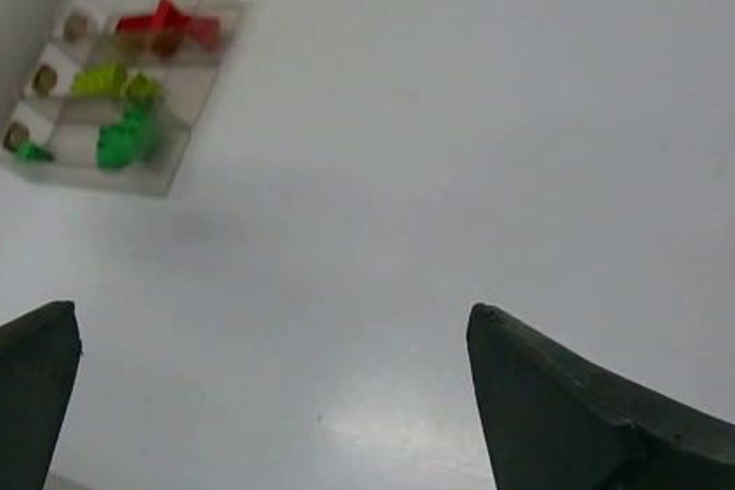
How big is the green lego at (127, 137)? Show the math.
Actual size ≈ 5.6 cm
Opposite edges: (127, 110), (127, 164)
Size in pixels = 164 − 110 = 54 px
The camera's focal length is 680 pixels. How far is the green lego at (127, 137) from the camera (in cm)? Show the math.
Distance from the camera = focal length × actual size ÷ size in pixels = 680 × 5.6 ÷ 54 = 70.5 cm
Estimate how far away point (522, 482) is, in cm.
11.3
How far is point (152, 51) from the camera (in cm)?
75.7
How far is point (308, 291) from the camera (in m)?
0.544
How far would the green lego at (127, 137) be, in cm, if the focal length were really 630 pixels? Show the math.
Distance from the camera = focal length × actual size ÷ size in pixels = 630 × 5.6 ÷ 54 = 65.3 cm
